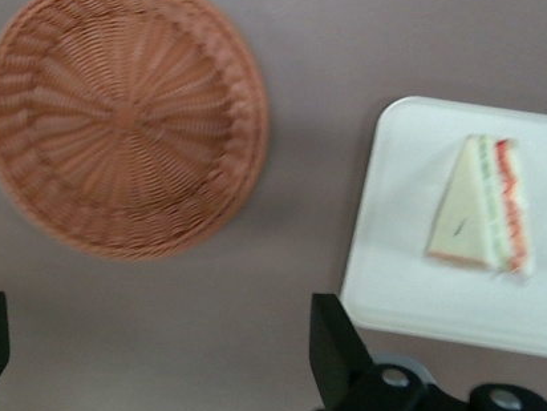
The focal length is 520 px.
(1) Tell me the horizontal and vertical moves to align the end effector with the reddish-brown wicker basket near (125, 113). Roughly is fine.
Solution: left: 0.07 m, up: 0.01 m
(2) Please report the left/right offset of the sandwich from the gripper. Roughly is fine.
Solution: right: 0.29 m
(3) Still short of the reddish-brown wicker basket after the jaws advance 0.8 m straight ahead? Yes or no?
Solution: no
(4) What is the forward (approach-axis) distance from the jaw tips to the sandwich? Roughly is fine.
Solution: 0.32 m
